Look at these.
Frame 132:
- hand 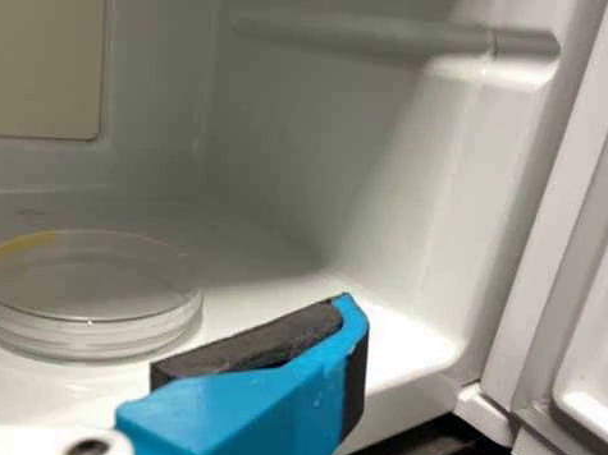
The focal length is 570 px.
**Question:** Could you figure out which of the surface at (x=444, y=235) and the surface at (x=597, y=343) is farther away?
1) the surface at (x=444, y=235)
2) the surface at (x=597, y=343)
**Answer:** 1)

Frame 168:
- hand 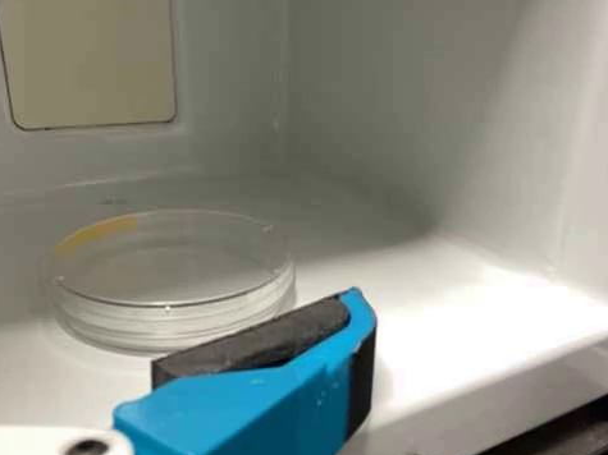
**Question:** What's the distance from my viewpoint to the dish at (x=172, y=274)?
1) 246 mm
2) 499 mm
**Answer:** 1)

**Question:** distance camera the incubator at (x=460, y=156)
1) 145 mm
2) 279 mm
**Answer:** 2)

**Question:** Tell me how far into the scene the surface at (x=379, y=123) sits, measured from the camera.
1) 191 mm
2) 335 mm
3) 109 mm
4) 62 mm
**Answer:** 2)

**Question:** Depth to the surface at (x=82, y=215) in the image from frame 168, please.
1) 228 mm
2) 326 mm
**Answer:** 2)

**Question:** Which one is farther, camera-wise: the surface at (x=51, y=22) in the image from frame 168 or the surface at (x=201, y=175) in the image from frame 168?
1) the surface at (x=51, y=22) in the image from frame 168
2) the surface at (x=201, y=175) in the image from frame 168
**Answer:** 2)

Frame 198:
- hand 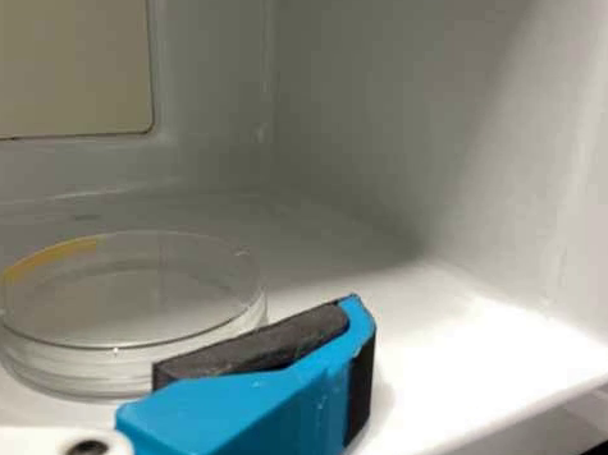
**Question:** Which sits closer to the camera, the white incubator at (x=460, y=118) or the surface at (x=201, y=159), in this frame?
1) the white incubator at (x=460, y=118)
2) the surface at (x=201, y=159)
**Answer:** 1)

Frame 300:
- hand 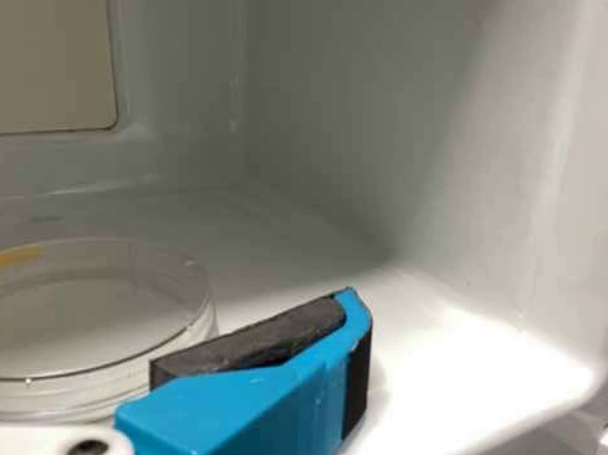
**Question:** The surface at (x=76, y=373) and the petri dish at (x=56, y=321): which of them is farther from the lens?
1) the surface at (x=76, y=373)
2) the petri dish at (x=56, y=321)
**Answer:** 2)

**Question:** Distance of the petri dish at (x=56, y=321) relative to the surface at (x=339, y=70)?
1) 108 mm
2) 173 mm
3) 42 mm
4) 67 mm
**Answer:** 2)

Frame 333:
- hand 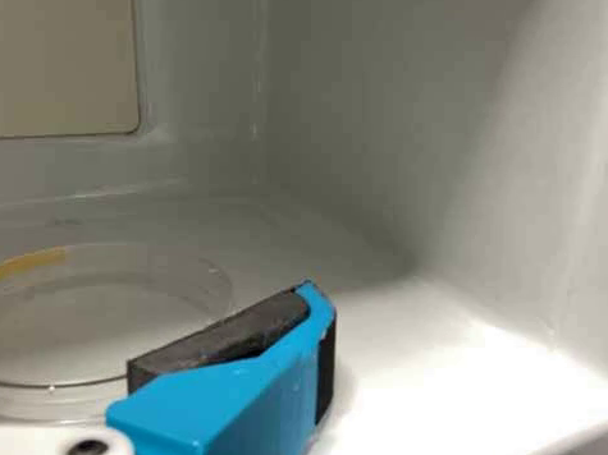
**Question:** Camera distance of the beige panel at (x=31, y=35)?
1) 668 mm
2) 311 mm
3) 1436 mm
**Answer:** 2)

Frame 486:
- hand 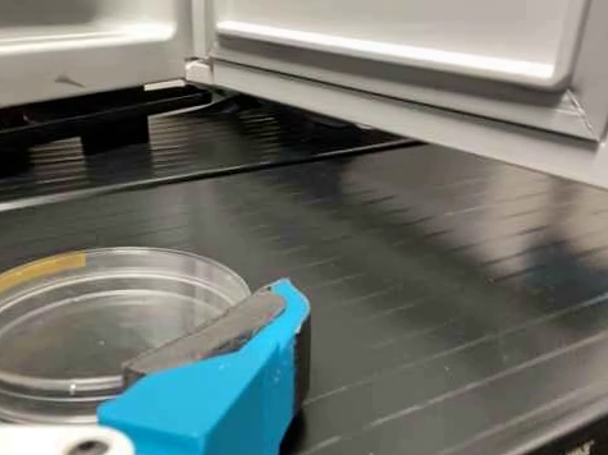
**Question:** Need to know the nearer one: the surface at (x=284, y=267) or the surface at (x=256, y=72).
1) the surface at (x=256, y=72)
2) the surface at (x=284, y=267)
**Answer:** 2)

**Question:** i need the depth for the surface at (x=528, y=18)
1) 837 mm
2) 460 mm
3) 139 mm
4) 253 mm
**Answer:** 4)

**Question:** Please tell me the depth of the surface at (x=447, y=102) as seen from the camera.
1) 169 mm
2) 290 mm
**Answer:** 2)

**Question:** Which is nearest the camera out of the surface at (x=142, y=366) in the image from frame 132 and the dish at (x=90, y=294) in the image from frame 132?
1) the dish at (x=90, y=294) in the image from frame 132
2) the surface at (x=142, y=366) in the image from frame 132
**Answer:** 2)

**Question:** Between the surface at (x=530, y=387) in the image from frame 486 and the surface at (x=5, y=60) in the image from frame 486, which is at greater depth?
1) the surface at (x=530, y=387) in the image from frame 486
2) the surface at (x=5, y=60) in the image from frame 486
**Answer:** 2)

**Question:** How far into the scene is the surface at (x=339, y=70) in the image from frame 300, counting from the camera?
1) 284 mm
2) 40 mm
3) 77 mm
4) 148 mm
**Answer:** 1)

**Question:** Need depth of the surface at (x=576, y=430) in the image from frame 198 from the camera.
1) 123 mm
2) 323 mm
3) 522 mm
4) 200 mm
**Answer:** 4)

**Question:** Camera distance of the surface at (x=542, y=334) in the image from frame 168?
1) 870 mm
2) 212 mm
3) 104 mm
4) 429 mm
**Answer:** 2)

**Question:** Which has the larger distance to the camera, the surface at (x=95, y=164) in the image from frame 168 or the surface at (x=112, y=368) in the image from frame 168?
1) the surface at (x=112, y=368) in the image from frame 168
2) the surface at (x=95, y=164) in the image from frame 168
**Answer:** 2)

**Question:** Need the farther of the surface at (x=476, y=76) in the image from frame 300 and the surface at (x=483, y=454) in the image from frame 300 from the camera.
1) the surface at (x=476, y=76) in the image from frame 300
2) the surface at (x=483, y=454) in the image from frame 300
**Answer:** 1)

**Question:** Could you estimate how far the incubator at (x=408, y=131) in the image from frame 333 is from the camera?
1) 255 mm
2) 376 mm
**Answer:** 1)

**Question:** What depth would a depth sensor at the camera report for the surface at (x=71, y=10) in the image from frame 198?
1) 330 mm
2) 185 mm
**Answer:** 1)

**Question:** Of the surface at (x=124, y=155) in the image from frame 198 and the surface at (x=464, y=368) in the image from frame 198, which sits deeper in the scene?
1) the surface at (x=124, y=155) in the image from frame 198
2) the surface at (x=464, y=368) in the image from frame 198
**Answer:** 1)

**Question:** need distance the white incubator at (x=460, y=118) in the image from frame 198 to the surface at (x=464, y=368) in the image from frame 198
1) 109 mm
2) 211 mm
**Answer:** 1)

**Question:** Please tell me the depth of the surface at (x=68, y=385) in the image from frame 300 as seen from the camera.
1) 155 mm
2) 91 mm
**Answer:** 1)

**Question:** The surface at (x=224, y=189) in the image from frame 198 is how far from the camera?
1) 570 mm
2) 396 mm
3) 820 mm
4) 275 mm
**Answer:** 2)

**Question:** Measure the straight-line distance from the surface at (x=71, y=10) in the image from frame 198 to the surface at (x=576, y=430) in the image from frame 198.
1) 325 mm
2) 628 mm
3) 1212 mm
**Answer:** 1)

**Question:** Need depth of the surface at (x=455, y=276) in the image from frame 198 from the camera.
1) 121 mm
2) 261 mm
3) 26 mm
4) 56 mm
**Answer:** 2)

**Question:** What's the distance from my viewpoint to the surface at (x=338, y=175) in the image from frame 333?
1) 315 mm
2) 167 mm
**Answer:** 1)

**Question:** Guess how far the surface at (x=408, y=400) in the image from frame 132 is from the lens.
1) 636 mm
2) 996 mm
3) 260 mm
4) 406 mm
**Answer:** 3)

